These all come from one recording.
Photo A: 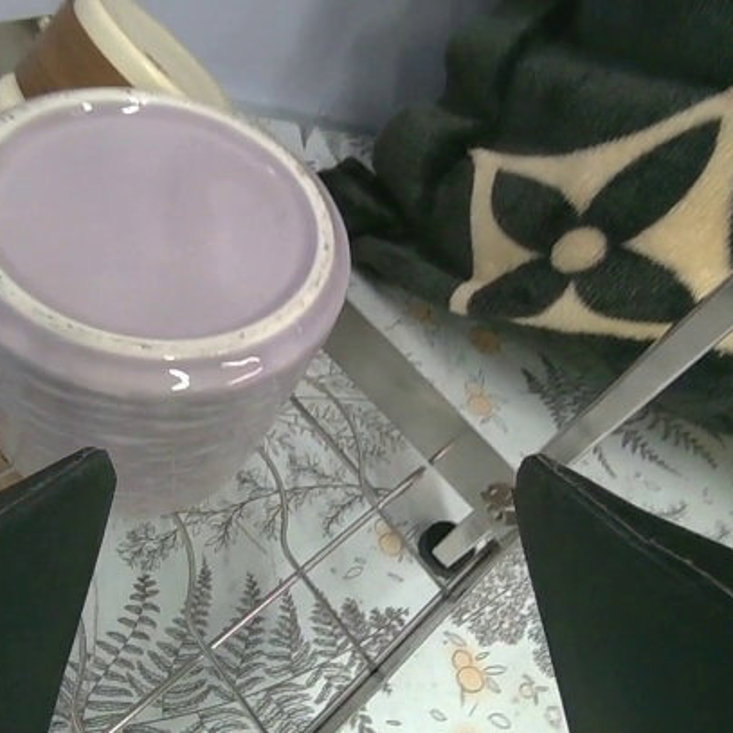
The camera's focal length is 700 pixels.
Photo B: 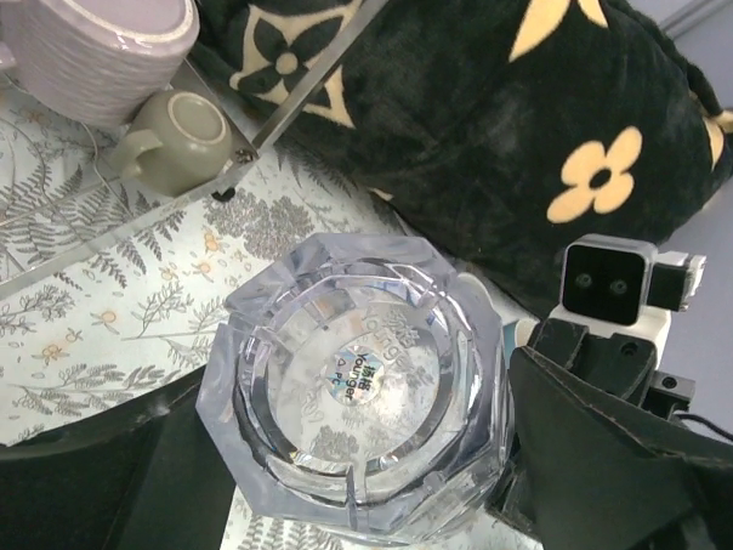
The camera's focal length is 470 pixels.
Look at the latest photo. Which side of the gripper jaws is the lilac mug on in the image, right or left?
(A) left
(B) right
A
